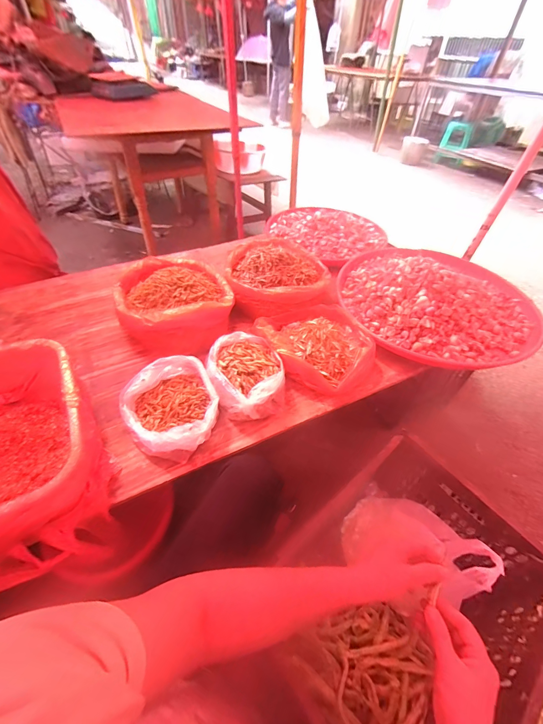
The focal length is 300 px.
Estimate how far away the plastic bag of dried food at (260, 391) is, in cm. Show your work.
Edge pixels: (245, 332), (245, 420)
Physical span ≈ 21.9 cm
Apparent span = 420 - 332 = 88 px
Distance from the camera = focal length * physical span / apparent span = 300 * 21.9 / 88 = 74.7 cm
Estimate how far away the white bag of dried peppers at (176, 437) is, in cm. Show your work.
Edge pixels: (178, 355), (178, 462)
Physical span ≈ 23.9 cm
Apparent span = 462 - 355 = 107 px
Distance from the camera = focal length * physical span / apparent span = 300 * 23.9 / 107 = 67.0 cm
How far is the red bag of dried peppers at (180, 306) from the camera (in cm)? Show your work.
Edge pixels: (114, 304), (234, 304)
Physical span ≈ 35.1 cm
Apparent span = 234 - 114 = 120 px
Distance from the camera = focal length * physical span / apparent span = 300 * 35.1 / 120 = 87.8 cm
